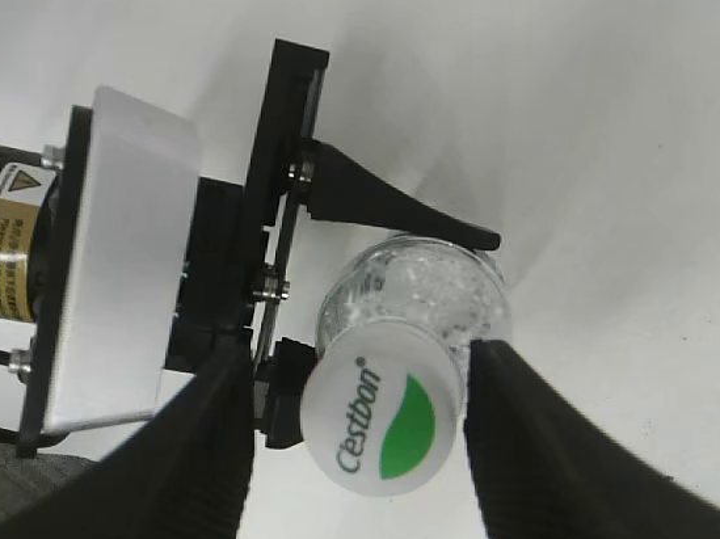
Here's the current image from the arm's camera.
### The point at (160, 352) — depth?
0.143 m

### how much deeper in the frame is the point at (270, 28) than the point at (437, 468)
0.167 m

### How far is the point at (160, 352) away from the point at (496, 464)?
0.079 m

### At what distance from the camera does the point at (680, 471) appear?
0.294 m

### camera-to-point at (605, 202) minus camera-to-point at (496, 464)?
0.179 m

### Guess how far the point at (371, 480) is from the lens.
0.129 m

